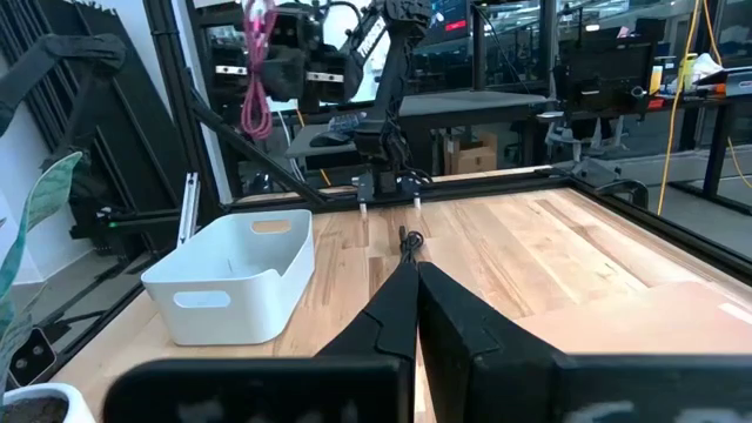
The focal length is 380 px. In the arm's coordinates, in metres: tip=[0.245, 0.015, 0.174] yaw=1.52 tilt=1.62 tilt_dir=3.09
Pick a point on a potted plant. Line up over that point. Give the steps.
Potted plant: at (45, 403)
Where the gripper would land: below the picture
Gap right in the picture ≈ -0.263 m
Gap up in the picture ≈ 0.114 m
Picture right, in the arm's axes = (cos(yaw), sin(yaw)) = (cos(1.52), sin(1.52)) = (0.051, 0.999)
Picture up, in the arm's axes = (-sin(yaw), cos(yaw)) = (-0.999, 0.051)
Move = gap right * picture right + gap up * picture up = -0.263 * (0.051, 0.999) + 0.114 * (-0.999, 0.051) = (-0.127, -0.257) m
Target = tip + move = (0.245, 0.015) + (-0.127, -0.257) = (0.118, -0.242) m
Length of the move = sqrt((-0.127)^2 + (-0.257)^2) = 0.287 m
Lined up before moving (within 0.02 m)? 0.287 >= 0.02, so no
